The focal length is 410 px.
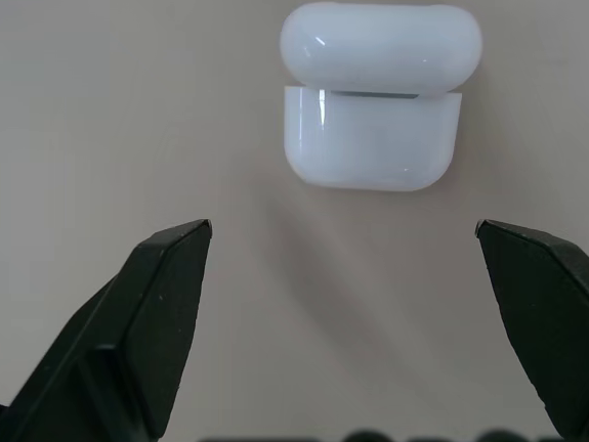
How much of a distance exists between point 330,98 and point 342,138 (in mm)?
12

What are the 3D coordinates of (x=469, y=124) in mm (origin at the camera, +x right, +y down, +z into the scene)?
(52, -28, 116)

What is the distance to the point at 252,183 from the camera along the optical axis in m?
0.14

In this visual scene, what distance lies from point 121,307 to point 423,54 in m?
0.08

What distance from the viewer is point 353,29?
92 mm

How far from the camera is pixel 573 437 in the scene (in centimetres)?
6.8

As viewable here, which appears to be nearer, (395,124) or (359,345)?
(395,124)

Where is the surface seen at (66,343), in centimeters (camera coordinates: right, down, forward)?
(-3.5, 1.9, 6.2)

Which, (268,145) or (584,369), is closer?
(584,369)

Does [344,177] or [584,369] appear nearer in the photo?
[584,369]

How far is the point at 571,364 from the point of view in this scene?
0.222 ft

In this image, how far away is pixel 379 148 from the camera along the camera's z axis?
115mm

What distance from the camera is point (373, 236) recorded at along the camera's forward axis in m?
0.14

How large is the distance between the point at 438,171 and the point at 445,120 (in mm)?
15

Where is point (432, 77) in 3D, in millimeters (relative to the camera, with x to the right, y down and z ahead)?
(33, -34, 95)

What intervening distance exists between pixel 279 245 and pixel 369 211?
34 millimetres

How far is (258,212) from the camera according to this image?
13.9cm

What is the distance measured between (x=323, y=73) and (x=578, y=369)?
8.0cm

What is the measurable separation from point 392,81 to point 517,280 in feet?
0.18

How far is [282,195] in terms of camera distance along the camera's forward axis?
136 mm

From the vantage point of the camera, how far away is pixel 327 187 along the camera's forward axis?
0.13 m

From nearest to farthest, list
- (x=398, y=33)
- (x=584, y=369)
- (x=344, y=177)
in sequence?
(x=584, y=369)
(x=398, y=33)
(x=344, y=177)

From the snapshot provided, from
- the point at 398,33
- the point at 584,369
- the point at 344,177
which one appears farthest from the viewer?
the point at 344,177
